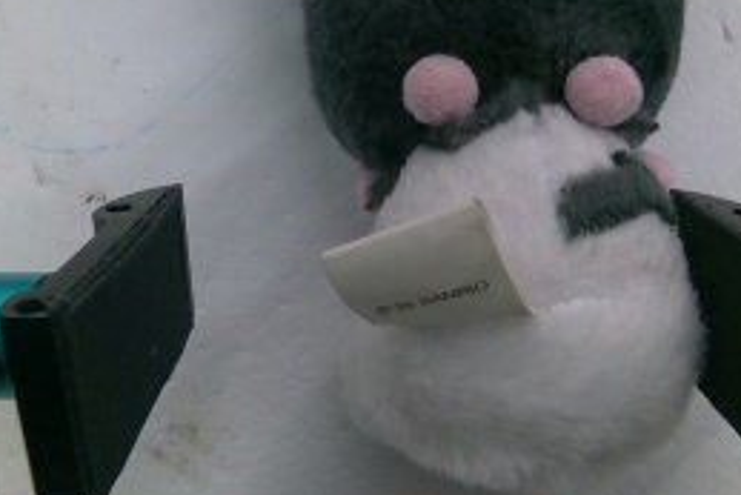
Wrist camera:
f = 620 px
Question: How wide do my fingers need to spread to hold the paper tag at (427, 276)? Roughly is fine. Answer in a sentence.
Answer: The real-world width of the paper tag at (427, 276) is close to 2 cm.

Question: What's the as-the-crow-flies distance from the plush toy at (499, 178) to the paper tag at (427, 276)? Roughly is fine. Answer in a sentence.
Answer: Measured point to point, the plush toy at (499, 178) and the paper tag at (427, 276) are 2 cm apart.

